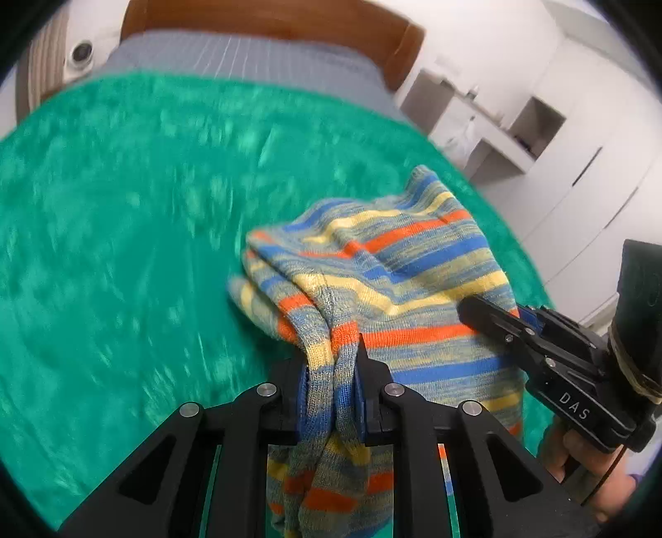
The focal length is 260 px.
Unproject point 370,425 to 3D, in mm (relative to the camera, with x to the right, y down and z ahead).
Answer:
(13, 48, 69)

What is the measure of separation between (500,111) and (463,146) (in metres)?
1.000

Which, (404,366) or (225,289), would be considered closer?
(404,366)

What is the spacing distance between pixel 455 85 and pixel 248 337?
2.245 metres

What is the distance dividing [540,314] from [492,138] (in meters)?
1.842

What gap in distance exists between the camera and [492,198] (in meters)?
1.999

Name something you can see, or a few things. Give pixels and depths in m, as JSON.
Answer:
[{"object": "green blanket", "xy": [124, 248], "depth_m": 0.192}, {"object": "striped knit garment", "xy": [397, 269], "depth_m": 0.179}]

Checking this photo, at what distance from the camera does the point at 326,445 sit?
94 millimetres

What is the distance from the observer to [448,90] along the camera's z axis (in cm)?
112.8

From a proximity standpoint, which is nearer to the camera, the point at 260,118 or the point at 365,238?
the point at 365,238

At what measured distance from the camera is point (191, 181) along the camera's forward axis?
27.5cm

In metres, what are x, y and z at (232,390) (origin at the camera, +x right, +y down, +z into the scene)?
(-0.072, 0.088, 0.169)

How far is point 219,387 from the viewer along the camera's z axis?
0.167 meters

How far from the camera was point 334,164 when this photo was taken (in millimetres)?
420

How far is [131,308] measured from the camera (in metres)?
0.168

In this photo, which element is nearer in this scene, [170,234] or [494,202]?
[170,234]

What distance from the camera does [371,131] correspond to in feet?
1.992

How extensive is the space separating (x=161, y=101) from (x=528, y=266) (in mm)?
951
